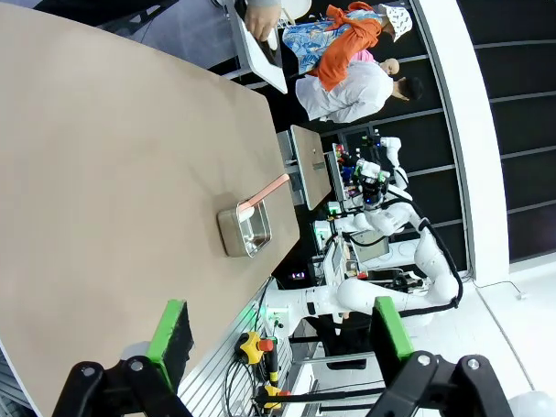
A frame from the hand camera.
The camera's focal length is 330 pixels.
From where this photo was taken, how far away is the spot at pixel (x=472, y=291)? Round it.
418 centimetres
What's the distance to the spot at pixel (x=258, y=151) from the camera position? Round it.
107 centimetres
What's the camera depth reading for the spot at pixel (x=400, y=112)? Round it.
442 centimetres
